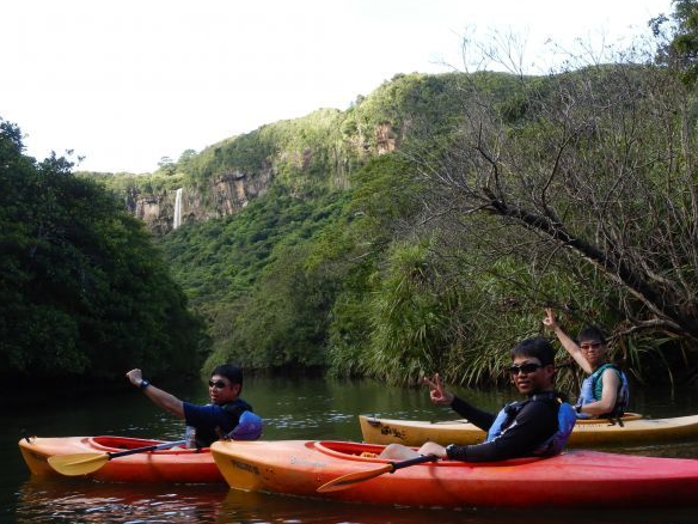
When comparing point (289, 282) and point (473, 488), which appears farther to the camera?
point (289, 282)

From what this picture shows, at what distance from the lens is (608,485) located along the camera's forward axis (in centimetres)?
510

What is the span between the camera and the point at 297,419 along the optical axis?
12.7 m

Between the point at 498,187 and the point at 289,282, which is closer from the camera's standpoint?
the point at 498,187

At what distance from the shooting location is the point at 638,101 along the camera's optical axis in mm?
12153

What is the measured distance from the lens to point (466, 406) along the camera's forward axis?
5.56m

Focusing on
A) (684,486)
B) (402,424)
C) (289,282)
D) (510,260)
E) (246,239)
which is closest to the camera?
(684,486)

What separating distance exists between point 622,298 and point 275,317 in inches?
927

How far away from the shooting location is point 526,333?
534 inches

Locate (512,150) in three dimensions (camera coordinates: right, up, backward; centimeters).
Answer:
(221, 151, -1186)

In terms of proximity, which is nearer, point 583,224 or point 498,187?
point 498,187

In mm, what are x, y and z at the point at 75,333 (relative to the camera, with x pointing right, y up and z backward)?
(-6093, -1587, -19964)

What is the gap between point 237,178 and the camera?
75863 mm

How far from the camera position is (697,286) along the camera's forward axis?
37.8 ft

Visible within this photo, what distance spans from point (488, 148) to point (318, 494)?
6024 mm

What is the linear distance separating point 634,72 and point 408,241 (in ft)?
26.2

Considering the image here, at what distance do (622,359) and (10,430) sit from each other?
29.3 ft

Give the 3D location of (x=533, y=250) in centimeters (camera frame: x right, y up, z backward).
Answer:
(229, 14, -1086)

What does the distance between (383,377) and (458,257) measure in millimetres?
8641

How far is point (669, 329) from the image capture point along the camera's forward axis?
11776 mm

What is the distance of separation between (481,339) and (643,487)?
10.1 m

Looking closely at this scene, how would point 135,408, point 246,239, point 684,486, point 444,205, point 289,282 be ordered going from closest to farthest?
point 684,486, point 444,205, point 135,408, point 289,282, point 246,239

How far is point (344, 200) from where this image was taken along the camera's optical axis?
54213mm
